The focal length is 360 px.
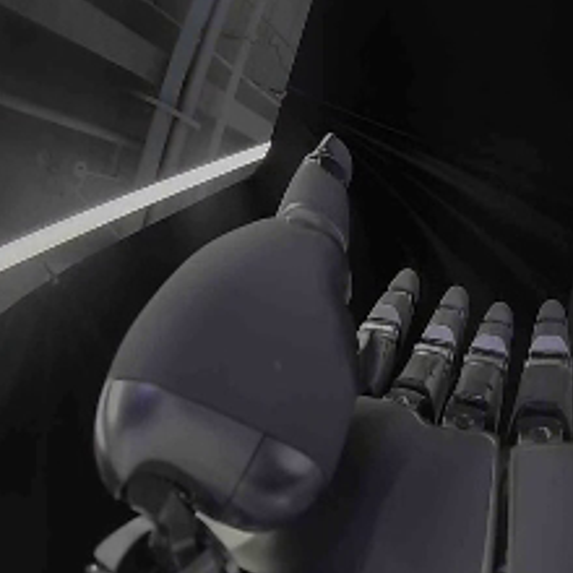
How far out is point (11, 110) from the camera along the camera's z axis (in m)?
1.874

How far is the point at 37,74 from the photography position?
189.3 centimetres

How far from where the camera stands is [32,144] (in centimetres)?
210.0

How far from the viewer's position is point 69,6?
182.4 centimetres

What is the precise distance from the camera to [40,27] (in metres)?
1.749

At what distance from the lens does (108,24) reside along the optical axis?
6.889 feet
